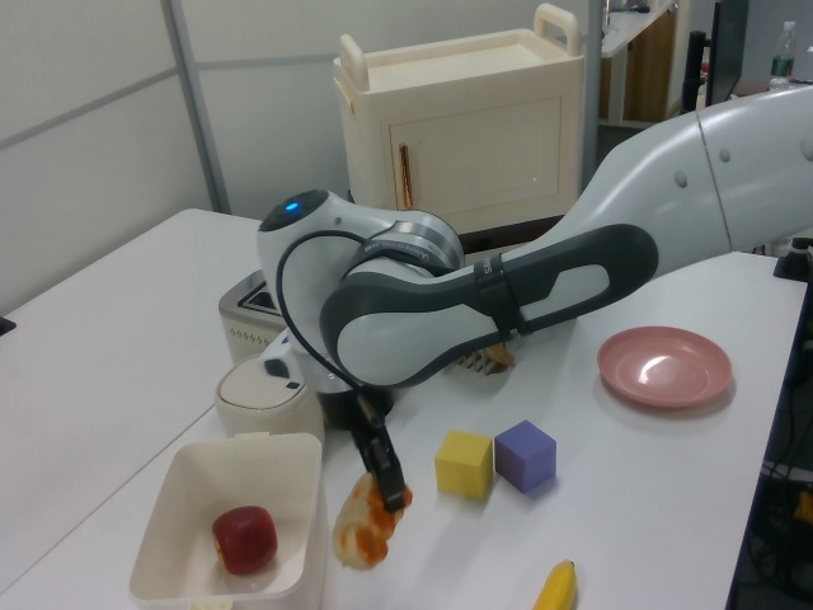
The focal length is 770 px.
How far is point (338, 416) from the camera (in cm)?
74.8
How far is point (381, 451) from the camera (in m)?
0.76
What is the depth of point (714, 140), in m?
0.54
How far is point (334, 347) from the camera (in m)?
0.59
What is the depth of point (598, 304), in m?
0.56
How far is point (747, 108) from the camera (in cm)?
54.2
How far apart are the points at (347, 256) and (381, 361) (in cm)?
12.6
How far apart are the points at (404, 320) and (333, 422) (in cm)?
22.9
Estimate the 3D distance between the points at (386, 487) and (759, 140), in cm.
45.7
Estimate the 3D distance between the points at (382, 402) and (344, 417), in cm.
4.0
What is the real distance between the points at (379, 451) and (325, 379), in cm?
10.0
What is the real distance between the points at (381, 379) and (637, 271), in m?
0.20
